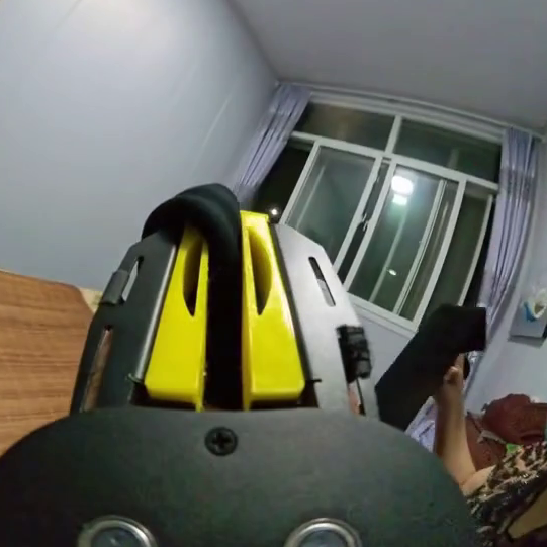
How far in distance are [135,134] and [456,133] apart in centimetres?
326.5

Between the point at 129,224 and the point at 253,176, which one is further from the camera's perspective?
the point at 253,176

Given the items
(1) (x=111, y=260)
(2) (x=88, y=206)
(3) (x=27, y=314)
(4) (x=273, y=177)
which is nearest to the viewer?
(3) (x=27, y=314)

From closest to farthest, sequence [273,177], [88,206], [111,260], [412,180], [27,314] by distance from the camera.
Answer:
[27,314] → [88,206] → [111,260] → [412,180] → [273,177]

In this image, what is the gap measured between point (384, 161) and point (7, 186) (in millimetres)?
3430

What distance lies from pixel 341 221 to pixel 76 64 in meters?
2.831

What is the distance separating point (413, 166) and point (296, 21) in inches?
74.40

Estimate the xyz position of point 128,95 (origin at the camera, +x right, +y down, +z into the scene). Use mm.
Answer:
(-1079, -1338, 1688)

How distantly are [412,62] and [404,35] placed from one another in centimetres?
33.9

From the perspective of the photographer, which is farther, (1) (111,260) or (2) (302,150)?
(2) (302,150)

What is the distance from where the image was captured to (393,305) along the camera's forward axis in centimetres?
273.1

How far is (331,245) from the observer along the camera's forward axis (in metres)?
3.001

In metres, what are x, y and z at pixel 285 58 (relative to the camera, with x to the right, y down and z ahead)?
(0.238, -2.446, 2.693)

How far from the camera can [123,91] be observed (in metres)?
1.638

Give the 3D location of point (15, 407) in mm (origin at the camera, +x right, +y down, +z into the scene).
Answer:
(-804, 502, 644)

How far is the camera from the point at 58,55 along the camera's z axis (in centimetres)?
110.4

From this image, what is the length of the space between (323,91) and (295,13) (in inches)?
46.31

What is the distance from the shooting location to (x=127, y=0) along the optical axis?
4.068 ft

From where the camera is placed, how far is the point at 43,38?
0.967m

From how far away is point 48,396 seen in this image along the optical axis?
0.797 metres

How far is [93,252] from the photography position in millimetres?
2073

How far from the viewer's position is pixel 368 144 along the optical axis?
9.553 ft

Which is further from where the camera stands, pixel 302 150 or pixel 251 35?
pixel 302 150
